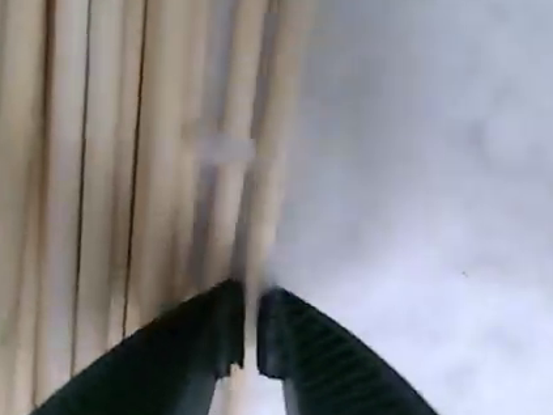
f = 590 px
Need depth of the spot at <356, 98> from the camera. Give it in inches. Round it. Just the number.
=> 5
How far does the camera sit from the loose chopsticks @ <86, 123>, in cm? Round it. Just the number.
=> 12
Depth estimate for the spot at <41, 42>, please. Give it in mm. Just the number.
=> 109
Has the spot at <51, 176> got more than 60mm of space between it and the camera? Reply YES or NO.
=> YES
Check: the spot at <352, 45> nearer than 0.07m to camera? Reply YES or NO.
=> NO
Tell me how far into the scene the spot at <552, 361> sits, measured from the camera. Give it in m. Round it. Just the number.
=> 0.14
